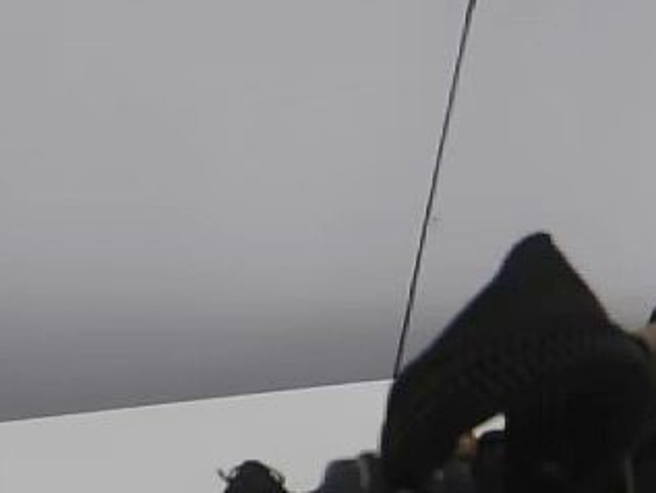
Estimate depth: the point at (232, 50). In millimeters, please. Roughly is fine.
Its depth is about 612 mm.
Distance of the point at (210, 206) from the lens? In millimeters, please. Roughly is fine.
The camera is 644 mm from the point at (210, 206).
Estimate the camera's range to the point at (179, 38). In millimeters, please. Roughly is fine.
It's roughly 597 mm from the lens.
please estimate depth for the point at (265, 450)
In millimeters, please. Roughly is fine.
It's about 565 mm away.
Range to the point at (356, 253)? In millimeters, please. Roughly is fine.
It's about 704 mm away.
